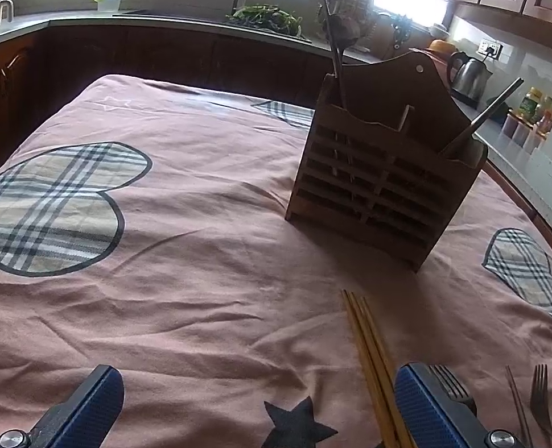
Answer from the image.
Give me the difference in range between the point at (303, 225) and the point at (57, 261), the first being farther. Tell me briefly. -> 4.6 in behind.
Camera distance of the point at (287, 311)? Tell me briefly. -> 9.4 in or so.
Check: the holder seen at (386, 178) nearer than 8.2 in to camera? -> nope
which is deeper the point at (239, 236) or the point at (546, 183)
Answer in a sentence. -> The point at (546, 183) is the more distant one.
